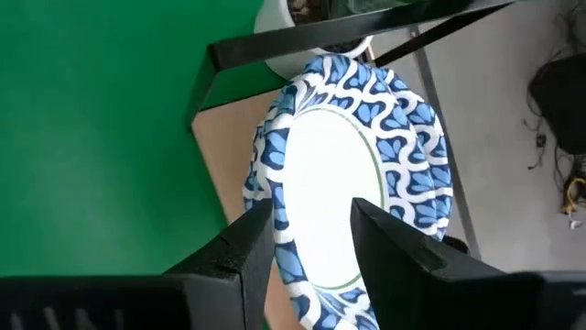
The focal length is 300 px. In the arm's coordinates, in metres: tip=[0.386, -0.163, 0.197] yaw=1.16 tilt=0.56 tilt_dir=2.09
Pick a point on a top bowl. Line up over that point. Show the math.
Top bowl: pixel (330, 198)
Spot straight below the gripper: (234, 203)
Error right in the image ~ 0.050 m
Error up in the image ~ 0.006 m
Image right, in the arm's axes = (cos(yaw), sin(yaw)) = (cos(1.16), sin(1.16)) = (0.399, 0.917)
Image up, in the arm's axes = (-sin(yaw), cos(yaw)) = (-0.917, 0.399)
Move = error right * image right + error up * image up = 0.050 * (0.399, 0.917) + 0.006 * (-0.917, 0.399) = (0.014, 0.048) m
Goal = tip + move = (0.386, -0.163) + (0.014, 0.048) = (0.400, -0.115) m
Length of the move = sqrt(0.014**2 + 0.048**2) = 0.050 m
Lined up to begin with (within 0.02 m)? 0.050 >= 0.02, so no
